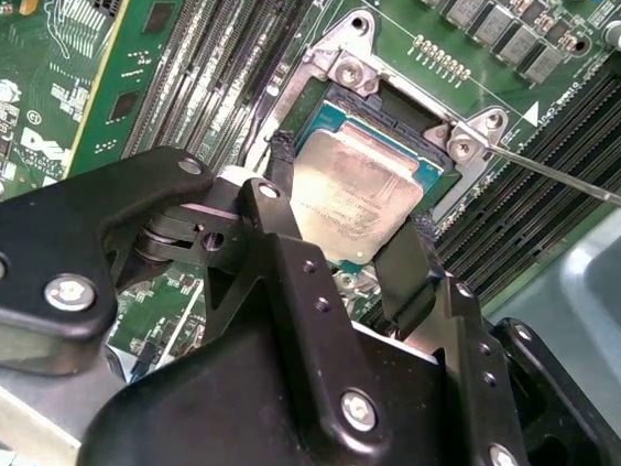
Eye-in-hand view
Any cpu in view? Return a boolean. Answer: true
